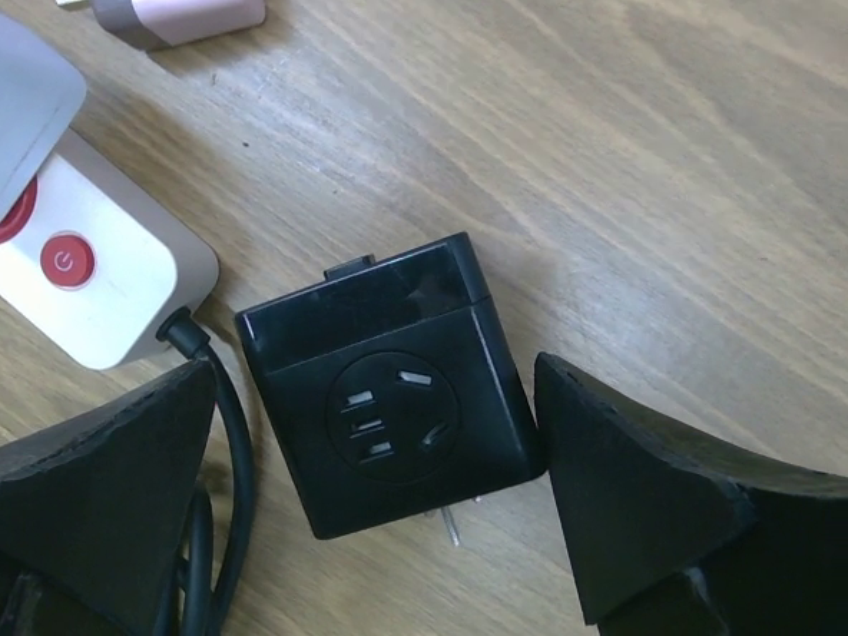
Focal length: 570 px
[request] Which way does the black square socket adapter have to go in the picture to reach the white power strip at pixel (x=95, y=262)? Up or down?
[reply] up
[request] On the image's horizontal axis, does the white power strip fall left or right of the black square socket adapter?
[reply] left
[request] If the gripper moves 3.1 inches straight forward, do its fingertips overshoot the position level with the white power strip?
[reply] yes
